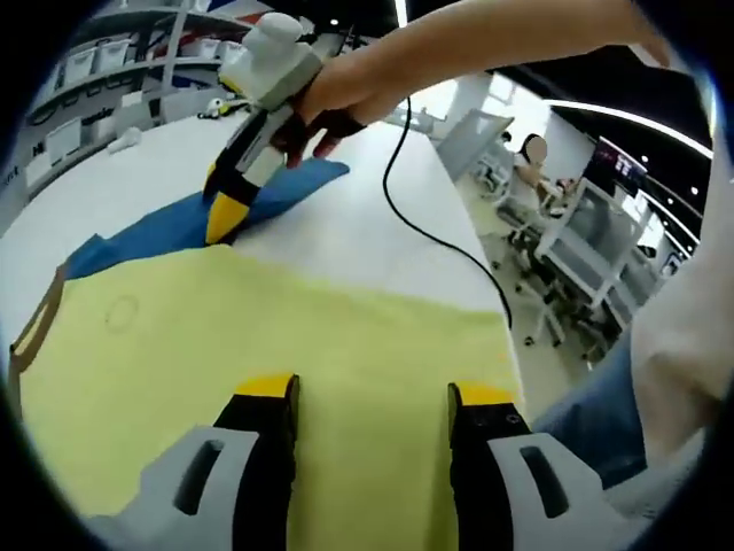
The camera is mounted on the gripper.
- What is the depth value of the surface at (x=376, y=480)?
1) 6 inches
2) 3 inches
- 2
- Tell me the distance from the viewpoint to the surface at (x=366, y=434).
1) 4 inches
2) 2 inches
3) 1 inch
4) 8 inches
- 1
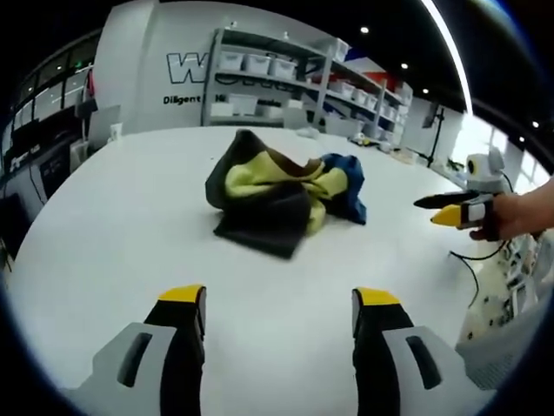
- What is the depth value of the surface at (x=330, y=97)?
1) 110 inches
2) 233 inches
3) 490 inches
4) 1032 inches
- 1
- Tell me the distance from the viewpoint to the surface at (x=256, y=235).
1) 9 inches
2) 40 inches
3) 86 inches
4) 19 inches
- 1
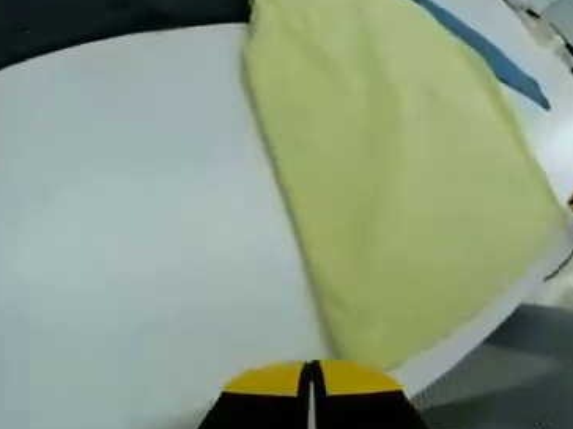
- What is the depth value of the surface at (x=258, y=107)?
1) 2 inches
2) 1 inch
3) 4 inches
4) 7 inches
- 4
- Tell me the distance from the viewpoint to the surface at (x=44, y=84).
1) 10 inches
2) 36 inches
3) 5 inches
4) 19 inches
- 3
